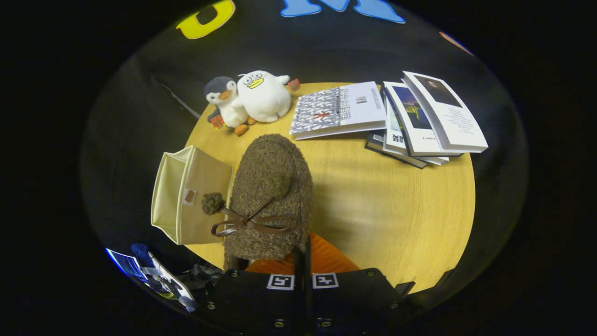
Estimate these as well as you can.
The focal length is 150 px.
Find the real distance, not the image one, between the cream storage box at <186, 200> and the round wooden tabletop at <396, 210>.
18.5 inches

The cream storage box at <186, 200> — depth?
10.2 inches

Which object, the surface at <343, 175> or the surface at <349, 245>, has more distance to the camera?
The surface at <343, 175>

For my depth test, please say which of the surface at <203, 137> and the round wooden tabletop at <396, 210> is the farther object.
The surface at <203, 137>

